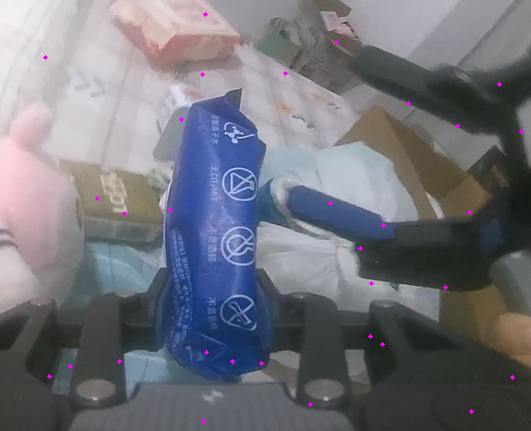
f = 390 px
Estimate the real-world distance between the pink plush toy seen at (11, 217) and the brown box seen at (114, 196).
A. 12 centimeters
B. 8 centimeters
A
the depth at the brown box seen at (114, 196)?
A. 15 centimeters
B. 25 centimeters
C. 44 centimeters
B
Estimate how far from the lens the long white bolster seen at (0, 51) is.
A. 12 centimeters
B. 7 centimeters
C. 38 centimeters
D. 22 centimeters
D
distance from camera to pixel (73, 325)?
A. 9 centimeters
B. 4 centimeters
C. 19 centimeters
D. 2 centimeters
A
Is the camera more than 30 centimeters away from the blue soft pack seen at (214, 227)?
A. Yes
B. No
B
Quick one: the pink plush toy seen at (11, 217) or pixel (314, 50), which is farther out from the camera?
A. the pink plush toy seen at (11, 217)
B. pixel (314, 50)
B
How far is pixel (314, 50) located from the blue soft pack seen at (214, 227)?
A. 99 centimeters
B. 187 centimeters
B
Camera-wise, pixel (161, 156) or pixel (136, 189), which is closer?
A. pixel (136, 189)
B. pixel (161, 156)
A
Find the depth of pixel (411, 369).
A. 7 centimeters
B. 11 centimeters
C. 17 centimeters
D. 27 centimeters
A
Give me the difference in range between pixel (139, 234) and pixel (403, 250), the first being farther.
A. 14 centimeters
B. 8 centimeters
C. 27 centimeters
B
